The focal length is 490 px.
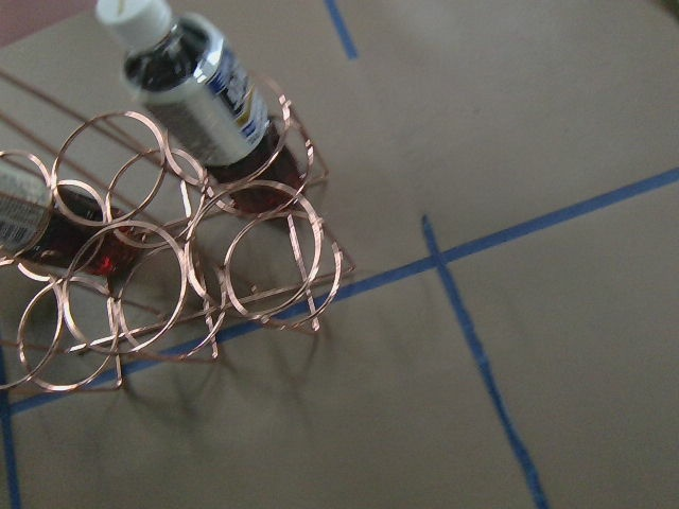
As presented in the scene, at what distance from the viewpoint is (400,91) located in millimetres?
431

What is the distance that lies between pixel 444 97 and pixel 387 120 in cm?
5.1

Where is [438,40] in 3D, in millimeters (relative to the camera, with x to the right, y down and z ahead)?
(87, -192, 436)

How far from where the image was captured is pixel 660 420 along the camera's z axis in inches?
12.90

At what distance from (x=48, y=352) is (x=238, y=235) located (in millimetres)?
197

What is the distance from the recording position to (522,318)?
0.36 m

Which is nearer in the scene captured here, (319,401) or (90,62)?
(319,401)

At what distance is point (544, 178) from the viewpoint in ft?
1.26

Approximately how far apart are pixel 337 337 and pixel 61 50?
0.44 m

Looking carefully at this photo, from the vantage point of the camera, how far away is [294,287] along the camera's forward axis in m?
0.41

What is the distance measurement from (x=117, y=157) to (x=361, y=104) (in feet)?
0.79

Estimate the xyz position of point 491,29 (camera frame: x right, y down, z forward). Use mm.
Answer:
(132, -198, 428)

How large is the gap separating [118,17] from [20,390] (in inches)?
14.02

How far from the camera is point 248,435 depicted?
0.38 metres

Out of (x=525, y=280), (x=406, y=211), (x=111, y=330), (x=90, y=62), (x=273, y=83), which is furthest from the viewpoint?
(x=90, y=62)

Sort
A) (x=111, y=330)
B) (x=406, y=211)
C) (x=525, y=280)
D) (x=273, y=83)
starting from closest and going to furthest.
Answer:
1. (x=525, y=280)
2. (x=406, y=211)
3. (x=111, y=330)
4. (x=273, y=83)

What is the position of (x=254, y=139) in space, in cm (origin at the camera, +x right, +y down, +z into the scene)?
(-5.4, -7.5, 31.3)

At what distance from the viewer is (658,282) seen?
349mm

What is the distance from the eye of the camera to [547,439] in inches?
13.36

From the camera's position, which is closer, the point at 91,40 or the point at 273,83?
the point at 273,83

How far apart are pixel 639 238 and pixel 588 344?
0.09 meters

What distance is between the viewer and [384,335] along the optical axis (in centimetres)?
38.0

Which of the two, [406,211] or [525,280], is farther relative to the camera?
[406,211]
